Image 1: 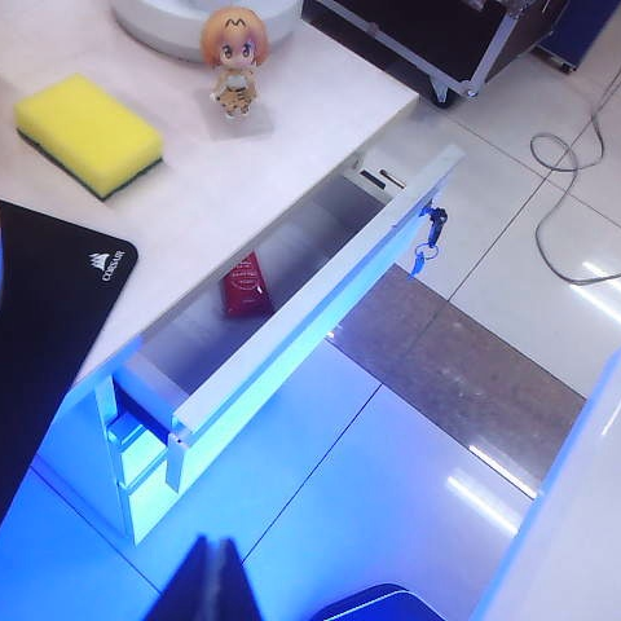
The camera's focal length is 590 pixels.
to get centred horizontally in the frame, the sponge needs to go right.
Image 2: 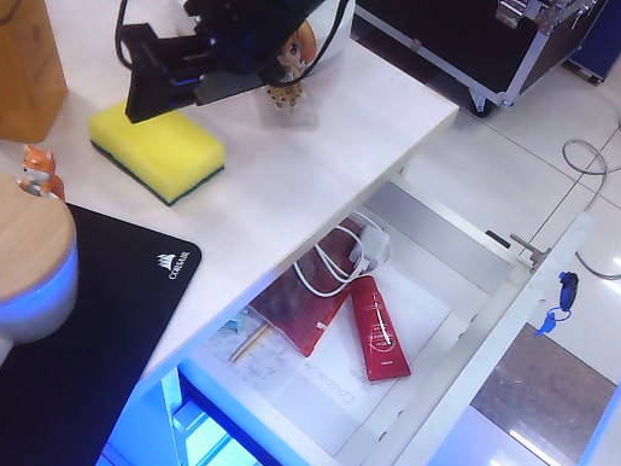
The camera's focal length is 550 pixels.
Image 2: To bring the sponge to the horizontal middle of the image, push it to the right.
